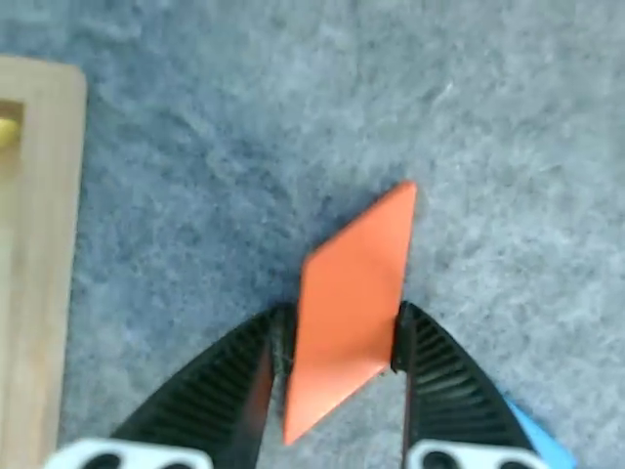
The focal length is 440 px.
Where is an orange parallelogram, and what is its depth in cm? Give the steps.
Position in the image: (353, 277)
Edges: (299, 304), (393, 320)
Size in the image = sqrt((393 - 299)^2 + (320 - 304)^2) = 95 px
Physical size ≈ 2.5 cm
Distance from the camera = focal length * physical size / size in the image = 440 * 2.5 / 95 = 11.6 cm
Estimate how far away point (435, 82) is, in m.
0.116
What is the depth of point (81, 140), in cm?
10.8
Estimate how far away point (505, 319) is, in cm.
12.4
